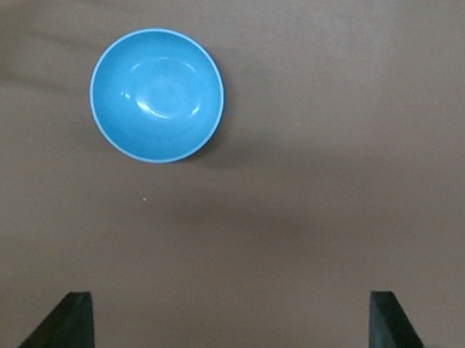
fingertips to the blue bowl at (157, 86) under 0.2 m?
Answer:
nope
